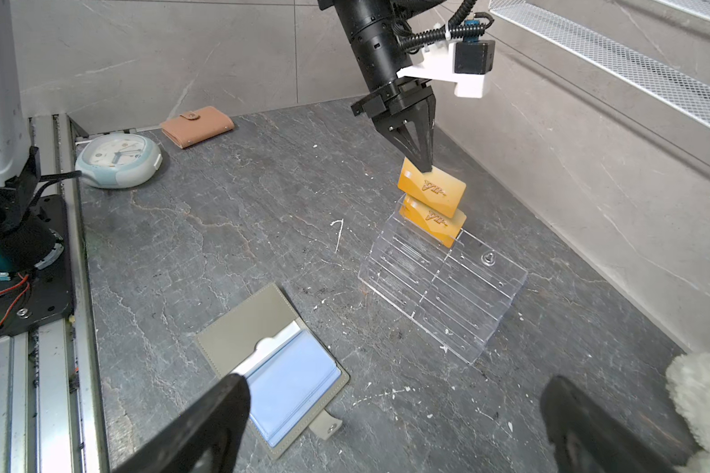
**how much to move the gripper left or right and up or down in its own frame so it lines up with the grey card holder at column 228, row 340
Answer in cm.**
left: 20.7 / down: 19.7

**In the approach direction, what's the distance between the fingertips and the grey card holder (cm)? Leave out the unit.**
19.7

